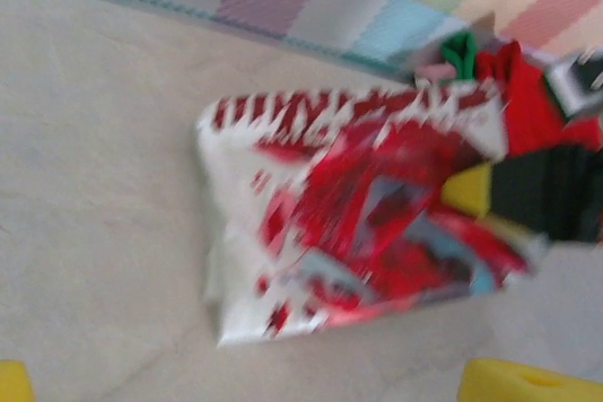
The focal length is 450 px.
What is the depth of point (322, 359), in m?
0.330
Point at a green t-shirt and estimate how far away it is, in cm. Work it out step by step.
Pixel: (460, 50)
Endpoints: (440, 55), (475, 55)
Size in pixels = 475 − 440 = 35 px
Actual size ≈ 4.0 cm
Distance = focal length × actual size ÷ size in pixels = 450 × 4.0 ÷ 35 = 51.4 cm
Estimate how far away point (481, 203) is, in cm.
30.0
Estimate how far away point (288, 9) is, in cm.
47.4
